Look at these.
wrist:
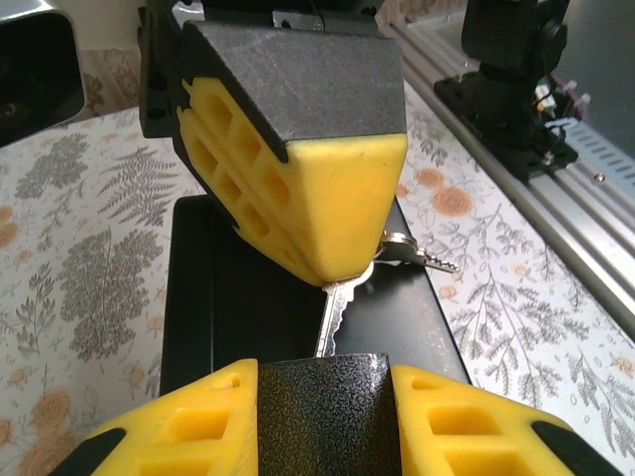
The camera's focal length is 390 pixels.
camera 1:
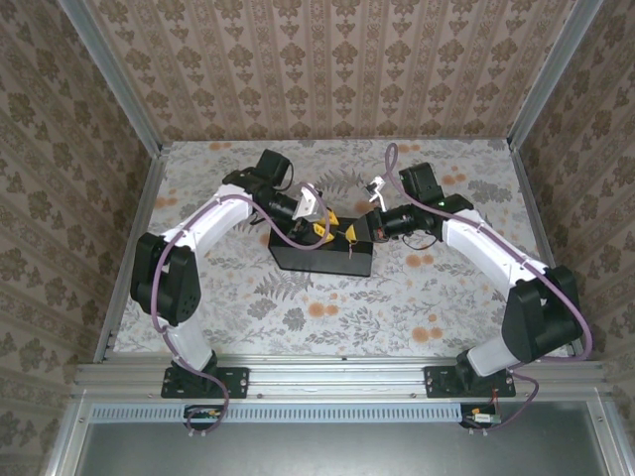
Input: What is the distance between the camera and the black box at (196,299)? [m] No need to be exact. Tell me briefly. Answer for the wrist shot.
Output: The depth at the black box at (196,299) is 0.14 metres.
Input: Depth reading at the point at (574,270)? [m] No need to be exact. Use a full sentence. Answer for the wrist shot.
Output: Seen from the camera, the point at (574,270) lies at a depth of 0.33 metres.
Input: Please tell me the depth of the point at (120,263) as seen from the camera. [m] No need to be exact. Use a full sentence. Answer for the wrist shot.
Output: The range from the camera to the point at (120,263) is 0.39 metres.
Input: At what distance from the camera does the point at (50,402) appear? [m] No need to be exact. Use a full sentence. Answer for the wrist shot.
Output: The camera sees the point at (50,402) at a depth of 0.31 metres.
